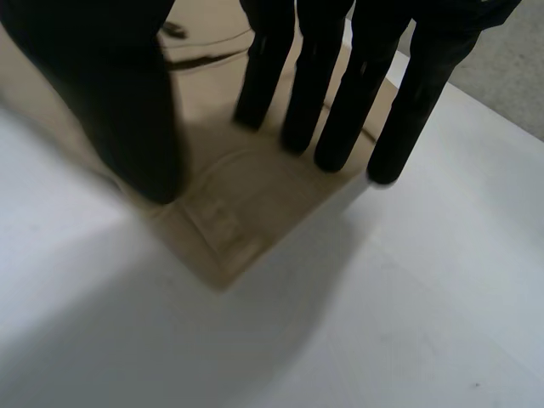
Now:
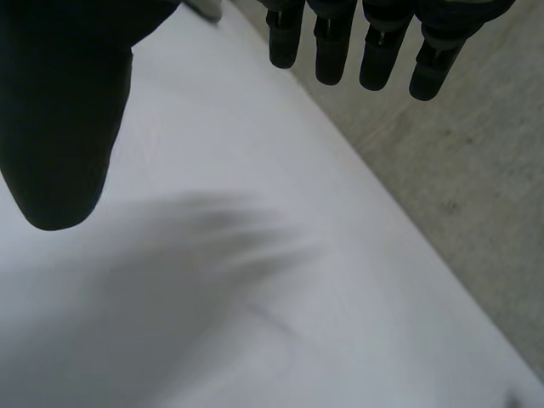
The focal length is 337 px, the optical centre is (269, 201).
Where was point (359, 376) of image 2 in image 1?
[423, 193]
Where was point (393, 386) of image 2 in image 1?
[457, 197]
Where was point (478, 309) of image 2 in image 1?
[523, 132]
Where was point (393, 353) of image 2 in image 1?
[449, 173]
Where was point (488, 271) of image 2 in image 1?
[525, 90]
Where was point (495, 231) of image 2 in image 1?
[525, 44]
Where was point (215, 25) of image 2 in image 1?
out of view
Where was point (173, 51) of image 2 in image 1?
out of view
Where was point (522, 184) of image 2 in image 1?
out of view
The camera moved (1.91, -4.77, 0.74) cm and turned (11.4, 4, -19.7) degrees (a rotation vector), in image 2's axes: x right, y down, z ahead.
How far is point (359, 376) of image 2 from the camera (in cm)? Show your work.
Match in image 1: (423, 193)
Lens distortion: small
Without the rotation = (423, 193) rotated by (-11.4, -4, 19.7) degrees = (382, 308)
Parallax in y = 308 - 376 = -68 px
Pixels from centre = 308 - 201 = 107 px
Depth = (focal length · move down - pixels from centre · move ahead) / parallax = (337 · (-4.77) - 107 · 0.74) / (-68) = (-1607.49 - 79.18) / (-68) = -1686.67 / (-68) = 24.8 cm
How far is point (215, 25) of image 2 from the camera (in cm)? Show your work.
Match in image 1: out of view, so can't triangulate
Depth ≈ 60.5 cm
